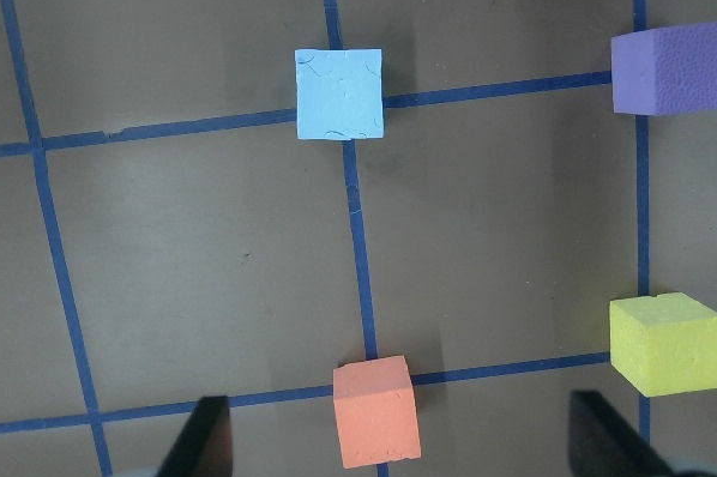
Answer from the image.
[request] How much up-down offset separates the pale blue block from the TCP's approach line in the tool frame? A rough figure will do.
[reply] Up by 116 millimetres
[request] How much lateral travel brings the tool tip in line with the pale blue block? A rough figure will do.
[reply] Left by 25 millimetres
[request] Project the fingertip-to-pale blue block vector onto the approach axis: how long is it? A rough figure will do.
[reply] 233 millimetres
